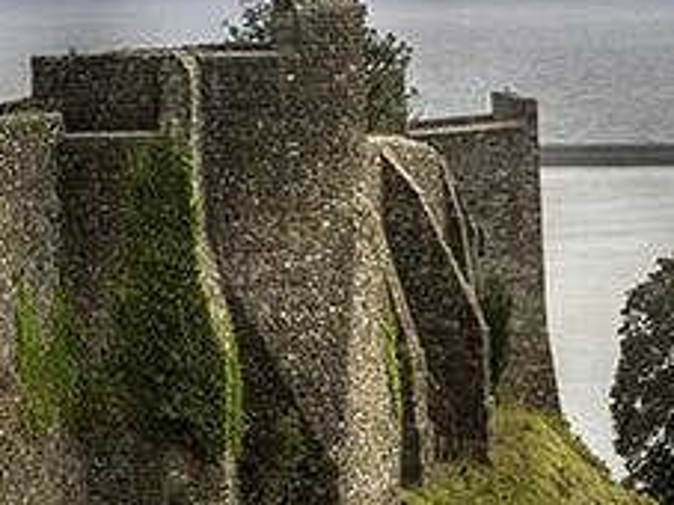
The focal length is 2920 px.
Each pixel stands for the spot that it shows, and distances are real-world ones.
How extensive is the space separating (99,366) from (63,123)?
2.54 metres

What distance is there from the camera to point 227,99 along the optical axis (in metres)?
31.2

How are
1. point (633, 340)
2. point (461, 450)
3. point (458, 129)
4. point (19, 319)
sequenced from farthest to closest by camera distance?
point (633, 340)
point (458, 129)
point (461, 450)
point (19, 319)

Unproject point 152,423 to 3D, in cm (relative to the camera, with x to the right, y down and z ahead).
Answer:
(-187, 173, 2966)

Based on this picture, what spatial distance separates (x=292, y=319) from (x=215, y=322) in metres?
1.86

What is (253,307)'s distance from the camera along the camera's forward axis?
102 ft

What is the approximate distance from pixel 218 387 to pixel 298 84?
148 inches

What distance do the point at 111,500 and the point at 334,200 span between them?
444 centimetres

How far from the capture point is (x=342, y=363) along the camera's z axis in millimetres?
32030

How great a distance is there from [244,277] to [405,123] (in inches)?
682

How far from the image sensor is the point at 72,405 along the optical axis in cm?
2931

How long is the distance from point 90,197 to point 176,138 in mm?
1149

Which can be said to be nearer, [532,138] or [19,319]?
[19,319]

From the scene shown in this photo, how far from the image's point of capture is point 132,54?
99.7 ft

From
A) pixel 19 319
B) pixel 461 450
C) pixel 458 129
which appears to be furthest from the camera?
pixel 458 129

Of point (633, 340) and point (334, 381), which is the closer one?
point (334, 381)

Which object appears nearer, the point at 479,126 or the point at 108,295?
the point at 108,295

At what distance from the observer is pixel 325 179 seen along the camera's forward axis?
31.8 m

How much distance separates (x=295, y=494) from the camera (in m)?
31.9

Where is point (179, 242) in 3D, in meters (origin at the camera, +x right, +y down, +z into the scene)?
(-1.60, -0.11, 29.76)

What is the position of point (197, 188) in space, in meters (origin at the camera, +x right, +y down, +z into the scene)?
(-1.44, -0.66, 30.14)

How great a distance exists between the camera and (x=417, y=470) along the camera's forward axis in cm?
3610

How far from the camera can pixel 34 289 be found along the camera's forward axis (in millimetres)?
28371
